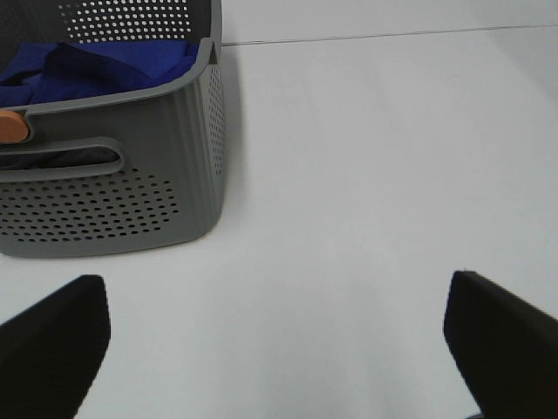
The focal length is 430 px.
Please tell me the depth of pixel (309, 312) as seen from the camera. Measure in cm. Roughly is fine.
about 39 cm

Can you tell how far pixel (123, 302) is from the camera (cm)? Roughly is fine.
about 39 cm

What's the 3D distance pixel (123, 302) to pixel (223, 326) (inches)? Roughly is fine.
about 4 in

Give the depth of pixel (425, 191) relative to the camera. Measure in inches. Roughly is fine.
about 19 in

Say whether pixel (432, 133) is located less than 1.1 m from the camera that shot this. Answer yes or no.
yes

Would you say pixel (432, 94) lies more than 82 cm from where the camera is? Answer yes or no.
no

